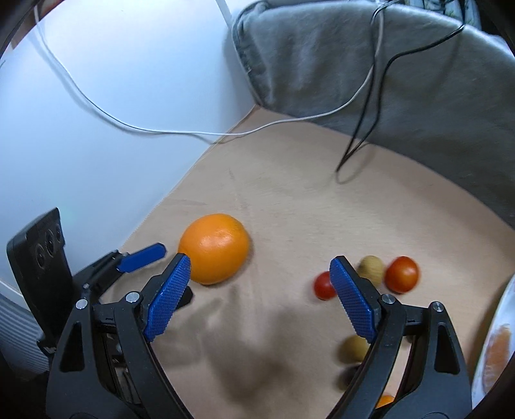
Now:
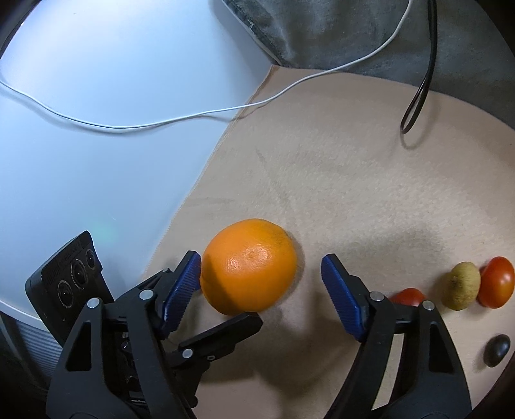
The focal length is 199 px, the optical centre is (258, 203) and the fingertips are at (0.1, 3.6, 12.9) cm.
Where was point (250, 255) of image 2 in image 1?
[220, 235]
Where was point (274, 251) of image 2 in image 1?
[236, 236]
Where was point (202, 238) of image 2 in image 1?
[176, 230]
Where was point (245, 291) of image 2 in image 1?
[210, 263]
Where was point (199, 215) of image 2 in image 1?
[175, 212]
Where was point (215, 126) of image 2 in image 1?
[200, 145]
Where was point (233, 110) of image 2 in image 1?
[216, 135]
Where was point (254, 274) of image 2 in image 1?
[220, 250]
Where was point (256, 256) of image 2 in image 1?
[224, 237]
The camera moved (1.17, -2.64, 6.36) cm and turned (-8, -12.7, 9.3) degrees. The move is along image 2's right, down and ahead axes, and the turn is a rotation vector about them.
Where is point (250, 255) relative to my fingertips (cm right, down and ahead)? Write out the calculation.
Match in image 1: (220, 235)
Lens distortion: small
With the camera's turn undone = (220, 235) rotated by (8, 12.7, -9.3) degrees = (268, 209)
Shift in y = 209 - 255 = -46 px
Pixels from centre = 209 - 203 = 6 px
Depth = (focal length * move down - pixels from centre * move ahead) / shift = (199 * (-2.64) - 6 * 6.36) / (-46) = (-525.36 - 38.16) / (-46) = -563.52 / (-46) = 12.3 cm
Right of the camera = (x - centre x) * depth / focal length = (250 - 258) * 12.3 / 199 = -0.5 cm
Down from the camera = (y - centre y) * depth / focal length = (255 - 203) * 12.3 / 199 = 3.2 cm
From the fingertips = (right, down, depth) - fingertips = (-0.5, 3.2, 12.3) - (0.1, 3.6, 12.9) = (-0.6, -0.4, -0.6) cm
Would closing now pinch that exact spot? yes
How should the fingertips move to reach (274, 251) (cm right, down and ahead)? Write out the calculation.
Match in image 1: (236, 236)
Lens distortion: small
With the camera's turn undone = (236, 236) rotated by (8, 12.7, -9.3) degrees = (283, 207)
Shift in y = 207 - 251 = -44 px
Pixels from centre = 207 - 203 = 4 px
Depth = (focal length * move down - pixels from centre * move ahead) / shift = (199 * (-2.64) - 4 * 6.36) / (-44) = (-525.36 - 25.44) / (-44) = -550.8 / (-44) = 12.5 cm
Right of the camera = (x - centre x) * depth / focal length = (274 - 258) * 12.5 / 199 = 1.0 cm
Down from the camera = (y - centre y) * depth / focal length = (251 - 203) * 12.5 / 199 = 3.0 cm
From the fingertips = (right, down, depth) - fingertips = (1.0, 3.0, 12.5) - (0.1, 3.6, 12.9) = (0.9, -0.6, -0.4) cm
Would closing now pinch that exact spot? yes
